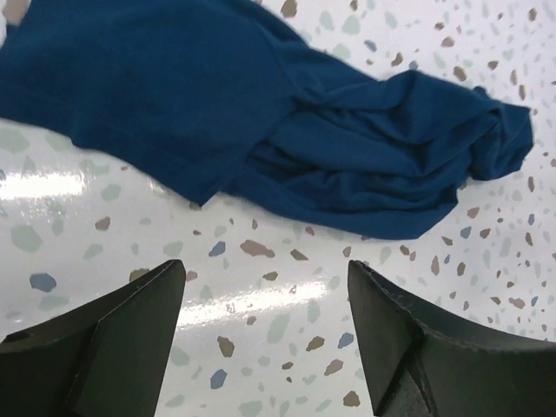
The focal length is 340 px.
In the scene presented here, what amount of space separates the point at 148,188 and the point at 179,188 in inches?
0.90

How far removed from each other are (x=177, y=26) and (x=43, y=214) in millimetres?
158

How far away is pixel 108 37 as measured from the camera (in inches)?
8.78

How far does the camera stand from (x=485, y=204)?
1.306 feet

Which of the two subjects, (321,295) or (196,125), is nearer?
(196,125)

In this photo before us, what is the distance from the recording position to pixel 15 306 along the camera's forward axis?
0.719 ft

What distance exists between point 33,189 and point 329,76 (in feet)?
0.804

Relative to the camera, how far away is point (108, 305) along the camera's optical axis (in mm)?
92

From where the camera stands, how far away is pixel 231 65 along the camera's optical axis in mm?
246

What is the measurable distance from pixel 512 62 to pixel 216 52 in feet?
1.299

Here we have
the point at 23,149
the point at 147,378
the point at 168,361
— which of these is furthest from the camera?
the point at 168,361

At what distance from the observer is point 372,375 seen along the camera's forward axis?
0.111 m

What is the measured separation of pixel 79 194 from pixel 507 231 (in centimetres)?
45.6

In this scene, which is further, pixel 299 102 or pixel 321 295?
pixel 321 295

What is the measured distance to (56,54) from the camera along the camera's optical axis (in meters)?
0.227

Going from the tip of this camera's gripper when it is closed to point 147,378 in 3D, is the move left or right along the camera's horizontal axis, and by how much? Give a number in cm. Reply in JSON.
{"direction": "left", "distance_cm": 3.5}

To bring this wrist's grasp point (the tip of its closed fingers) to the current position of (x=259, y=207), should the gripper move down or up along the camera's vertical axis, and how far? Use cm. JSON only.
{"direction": "up", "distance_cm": 2.8}

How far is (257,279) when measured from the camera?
0.934 ft

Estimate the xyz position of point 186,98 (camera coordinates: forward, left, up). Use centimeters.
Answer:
(23.9, 6.9, 8.0)

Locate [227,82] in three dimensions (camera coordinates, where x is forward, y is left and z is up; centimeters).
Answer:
(24.7, 4.1, 9.4)

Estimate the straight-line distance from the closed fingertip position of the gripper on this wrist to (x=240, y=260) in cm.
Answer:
13.5

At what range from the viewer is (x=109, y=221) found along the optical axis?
0.242 meters

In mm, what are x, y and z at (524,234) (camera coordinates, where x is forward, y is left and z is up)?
(424, -305, -29)

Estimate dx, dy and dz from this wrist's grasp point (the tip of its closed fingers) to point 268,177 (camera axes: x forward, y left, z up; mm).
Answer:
(128, 4, 52)

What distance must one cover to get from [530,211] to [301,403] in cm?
37.1

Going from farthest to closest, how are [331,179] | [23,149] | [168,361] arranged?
[331,179]
[168,361]
[23,149]
